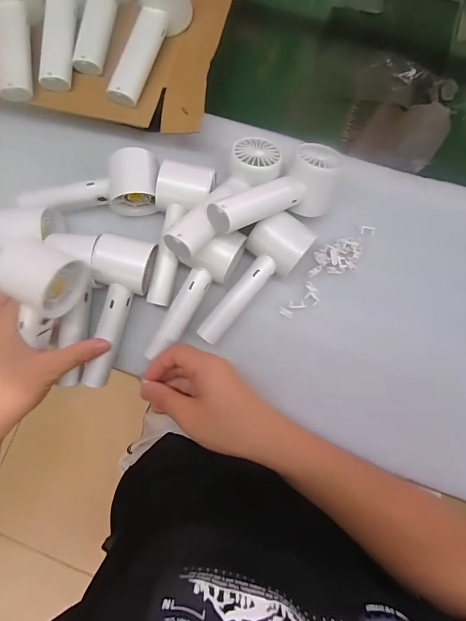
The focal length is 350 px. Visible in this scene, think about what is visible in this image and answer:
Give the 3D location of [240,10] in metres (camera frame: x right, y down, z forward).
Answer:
(0.010, -0.406, 0.440)

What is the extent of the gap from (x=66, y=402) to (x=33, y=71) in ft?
3.279

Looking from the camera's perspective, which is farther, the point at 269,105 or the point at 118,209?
the point at 269,105

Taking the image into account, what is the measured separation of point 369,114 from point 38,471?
1210 mm

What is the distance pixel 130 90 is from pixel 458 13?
460mm

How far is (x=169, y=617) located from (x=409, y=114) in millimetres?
519

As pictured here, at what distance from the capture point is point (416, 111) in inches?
15.64

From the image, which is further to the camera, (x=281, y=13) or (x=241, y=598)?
(x=281, y=13)

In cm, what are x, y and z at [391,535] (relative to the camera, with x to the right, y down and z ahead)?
(12.3, 17.5, 29.5)

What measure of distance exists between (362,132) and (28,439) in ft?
3.828

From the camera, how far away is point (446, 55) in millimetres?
444

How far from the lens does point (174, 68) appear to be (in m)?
0.377

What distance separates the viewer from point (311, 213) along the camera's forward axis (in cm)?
37.4

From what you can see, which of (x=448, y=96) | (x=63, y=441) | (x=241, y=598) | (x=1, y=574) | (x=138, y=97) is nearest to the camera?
(x=241, y=598)

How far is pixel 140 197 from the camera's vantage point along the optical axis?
0.372 m

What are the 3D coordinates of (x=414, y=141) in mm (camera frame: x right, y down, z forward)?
(211, -198, 403)

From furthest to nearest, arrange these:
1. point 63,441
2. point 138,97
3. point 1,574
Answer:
point 63,441
point 1,574
point 138,97

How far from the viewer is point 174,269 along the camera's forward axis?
0.368 metres

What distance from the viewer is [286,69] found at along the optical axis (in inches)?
17.45

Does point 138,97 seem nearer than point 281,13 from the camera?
Yes

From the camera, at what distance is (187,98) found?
37.0 cm

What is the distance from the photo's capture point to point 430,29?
45.1cm

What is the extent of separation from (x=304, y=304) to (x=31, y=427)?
1.025 metres
